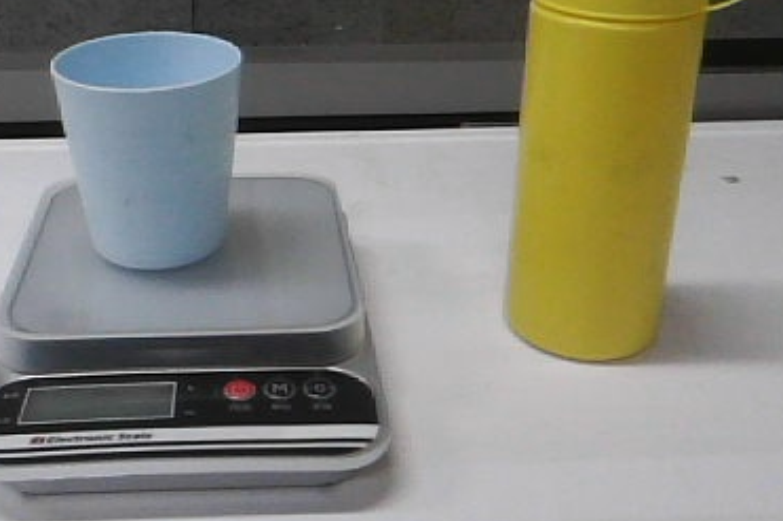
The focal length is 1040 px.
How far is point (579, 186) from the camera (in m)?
0.40
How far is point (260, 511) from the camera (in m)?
0.35
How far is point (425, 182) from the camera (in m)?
0.60
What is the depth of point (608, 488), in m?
0.36
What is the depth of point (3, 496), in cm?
35.7
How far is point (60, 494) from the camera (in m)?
0.35
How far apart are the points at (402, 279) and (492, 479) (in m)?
0.14
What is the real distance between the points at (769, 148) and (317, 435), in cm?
42.4
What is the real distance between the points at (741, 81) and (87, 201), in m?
0.47
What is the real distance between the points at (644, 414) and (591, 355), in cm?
3.5
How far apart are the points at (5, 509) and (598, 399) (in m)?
0.23
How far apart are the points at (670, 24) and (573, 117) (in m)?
0.05
